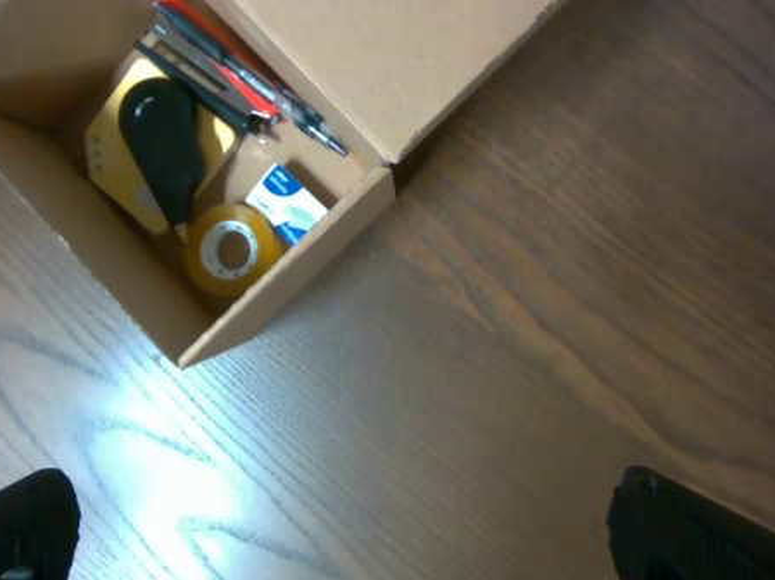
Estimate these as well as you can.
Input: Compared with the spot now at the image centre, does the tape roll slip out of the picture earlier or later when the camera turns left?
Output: later
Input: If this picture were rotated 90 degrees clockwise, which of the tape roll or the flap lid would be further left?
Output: the tape roll
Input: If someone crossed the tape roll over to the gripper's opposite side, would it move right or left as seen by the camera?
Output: right
